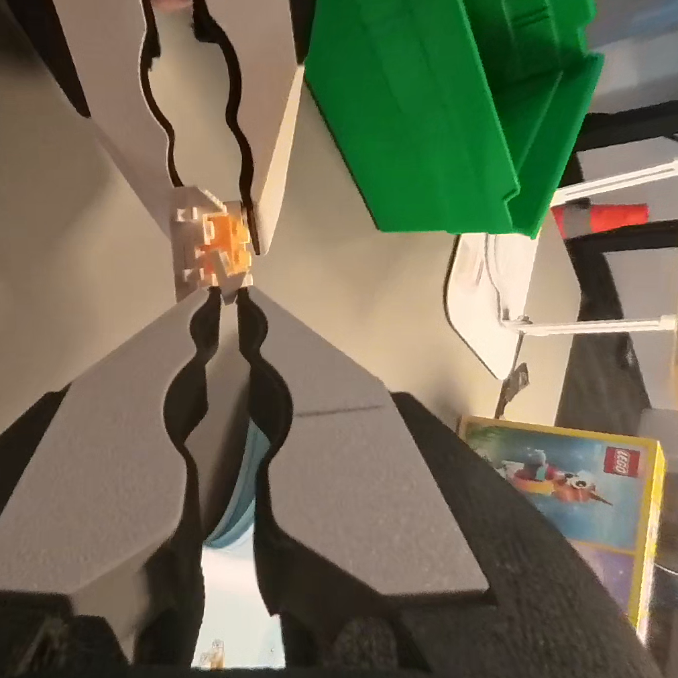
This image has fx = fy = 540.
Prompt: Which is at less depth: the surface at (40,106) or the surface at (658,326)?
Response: The surface at (40,106)

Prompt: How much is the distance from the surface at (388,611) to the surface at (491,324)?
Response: Roughly 52.0 centimetres

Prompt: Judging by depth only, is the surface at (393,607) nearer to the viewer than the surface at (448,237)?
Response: Yes

